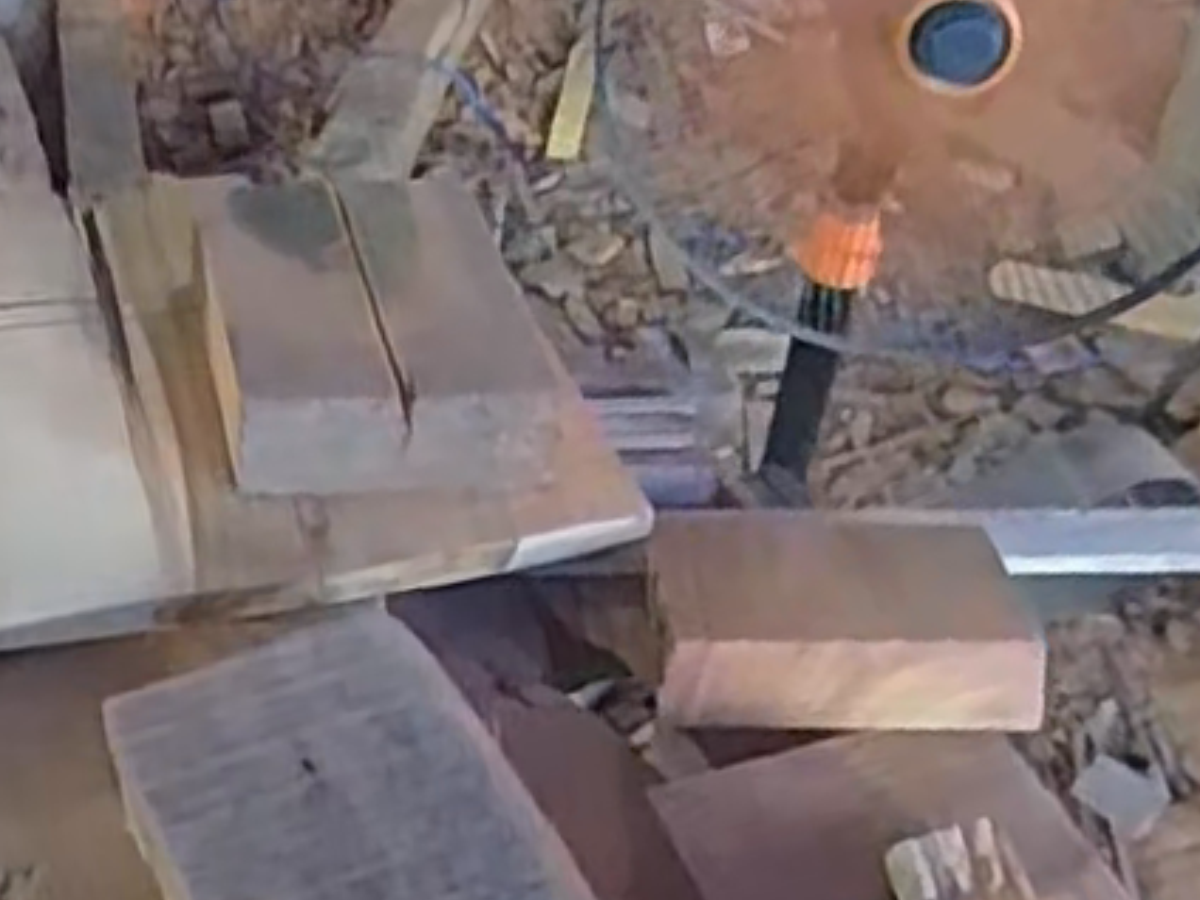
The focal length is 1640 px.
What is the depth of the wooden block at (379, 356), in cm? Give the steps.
Edge pixels: (207, 354), (558, 356)
Physical size ≈ 16.3 cm
Apparent size = √((558 - 207)² + (356 - 354)²) = 351 px
Depth = focal length × physical size / apparent size = 1640 × 16.3 / 351 = 76.2 cm
